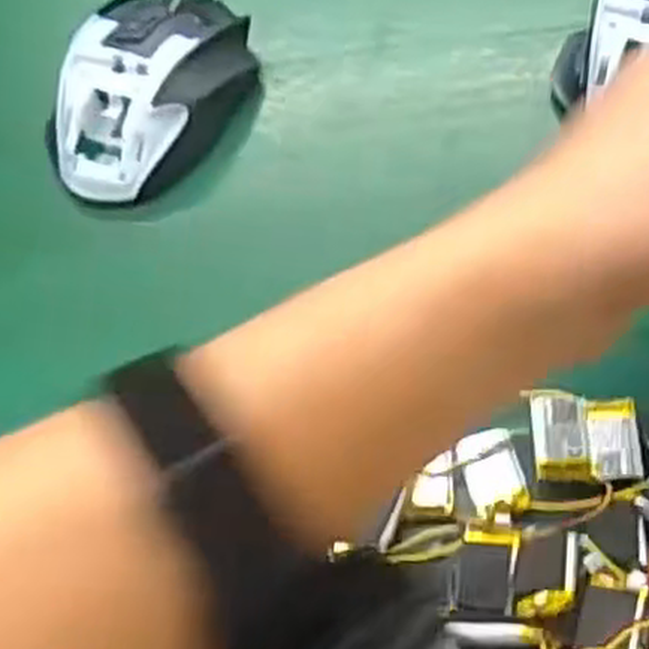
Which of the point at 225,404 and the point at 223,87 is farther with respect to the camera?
the point at 223,87

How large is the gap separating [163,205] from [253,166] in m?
0.04

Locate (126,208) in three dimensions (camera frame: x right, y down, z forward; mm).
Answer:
(-86, -51, 478)

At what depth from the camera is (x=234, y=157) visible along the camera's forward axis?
0.49 m

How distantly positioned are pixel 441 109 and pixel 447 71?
0.93 inches

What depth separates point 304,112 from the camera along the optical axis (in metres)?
0.49

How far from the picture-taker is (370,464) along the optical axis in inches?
8.49

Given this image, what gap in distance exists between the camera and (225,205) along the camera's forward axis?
1.573 feet

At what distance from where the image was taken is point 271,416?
20.4 cm

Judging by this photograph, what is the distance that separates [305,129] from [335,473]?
0.30 meters

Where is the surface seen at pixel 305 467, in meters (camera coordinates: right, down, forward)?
(-0.003, 0.029, 0.206)

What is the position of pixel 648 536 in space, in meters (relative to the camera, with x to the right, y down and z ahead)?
(0.112, 0.073, 0.335)

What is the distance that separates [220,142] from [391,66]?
0.290ft

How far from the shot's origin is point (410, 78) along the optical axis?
1.594ft

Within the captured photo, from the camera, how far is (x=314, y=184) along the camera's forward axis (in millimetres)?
474

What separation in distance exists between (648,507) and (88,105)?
29.9cm

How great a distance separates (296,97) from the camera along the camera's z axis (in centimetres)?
49.8

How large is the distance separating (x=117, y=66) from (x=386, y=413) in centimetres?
30.9

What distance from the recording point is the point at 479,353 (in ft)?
0.70

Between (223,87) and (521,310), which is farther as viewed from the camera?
(223,87)
